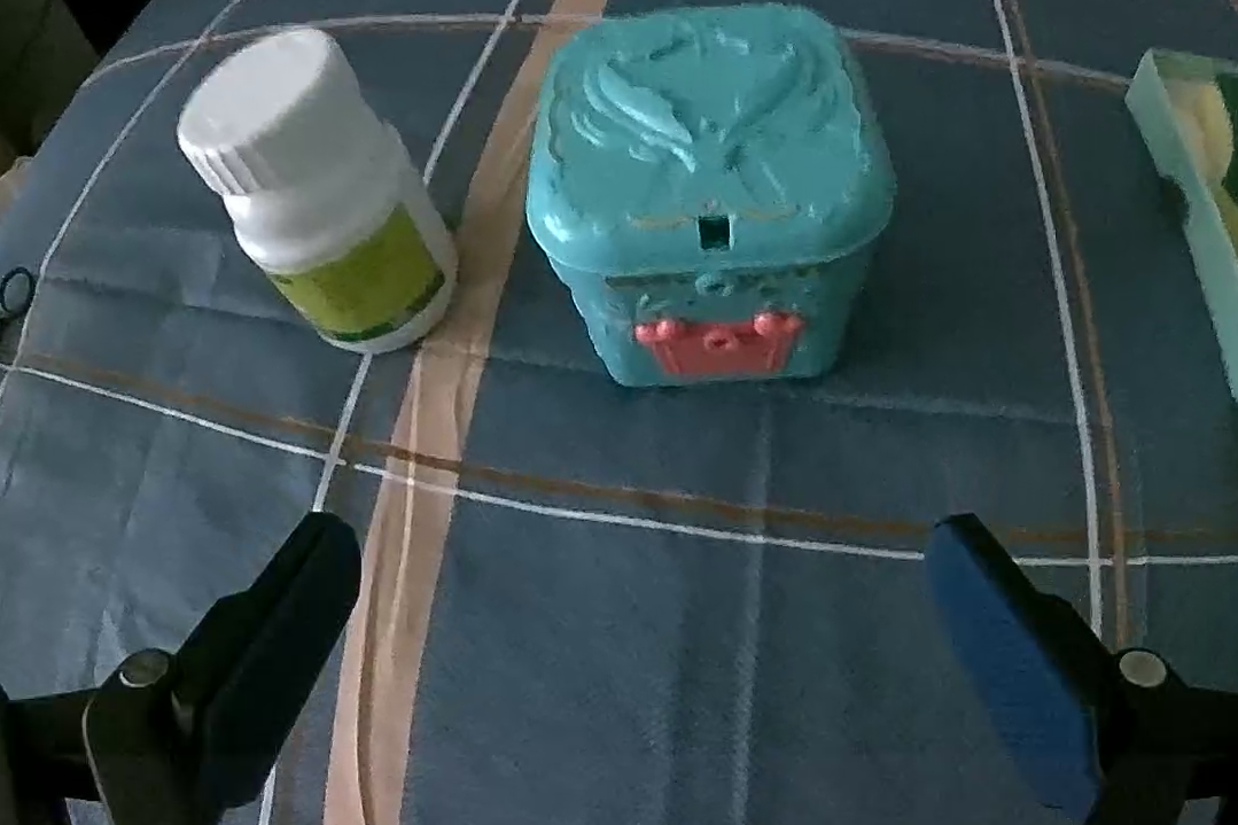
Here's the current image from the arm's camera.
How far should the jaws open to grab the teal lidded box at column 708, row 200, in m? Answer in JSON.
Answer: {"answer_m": 0.081}
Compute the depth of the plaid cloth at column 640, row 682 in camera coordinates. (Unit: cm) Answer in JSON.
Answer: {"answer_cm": 17.1}
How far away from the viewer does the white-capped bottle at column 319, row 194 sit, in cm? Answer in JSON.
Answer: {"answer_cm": 17.4}
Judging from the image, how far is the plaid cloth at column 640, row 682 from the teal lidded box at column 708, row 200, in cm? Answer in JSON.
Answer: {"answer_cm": 12.5}
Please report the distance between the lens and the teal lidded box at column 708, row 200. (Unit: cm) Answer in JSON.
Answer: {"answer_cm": 14.3}
